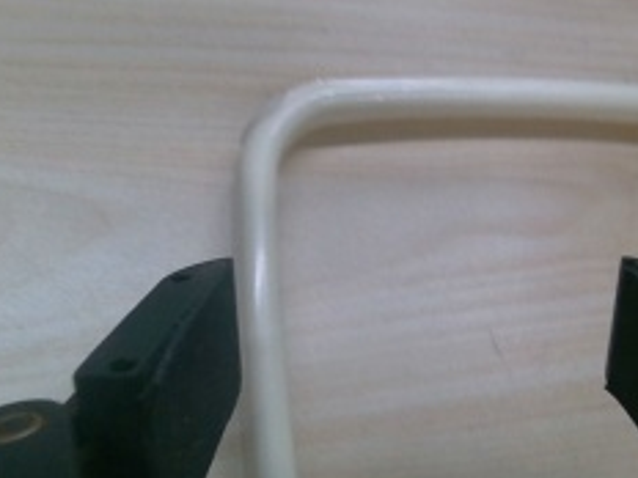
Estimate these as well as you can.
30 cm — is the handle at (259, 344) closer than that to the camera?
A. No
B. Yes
B.
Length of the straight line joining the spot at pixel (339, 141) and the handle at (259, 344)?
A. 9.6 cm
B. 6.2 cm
B.
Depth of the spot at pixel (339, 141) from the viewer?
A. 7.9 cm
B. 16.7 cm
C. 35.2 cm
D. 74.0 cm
B.
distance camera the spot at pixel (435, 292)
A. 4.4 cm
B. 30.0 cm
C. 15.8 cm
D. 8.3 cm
C.
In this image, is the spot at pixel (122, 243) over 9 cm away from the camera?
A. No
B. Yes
B.
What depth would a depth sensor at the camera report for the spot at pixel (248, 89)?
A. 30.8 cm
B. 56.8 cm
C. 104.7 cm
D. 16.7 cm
D.
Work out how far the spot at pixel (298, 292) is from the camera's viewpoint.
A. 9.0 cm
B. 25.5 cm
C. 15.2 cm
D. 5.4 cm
C.
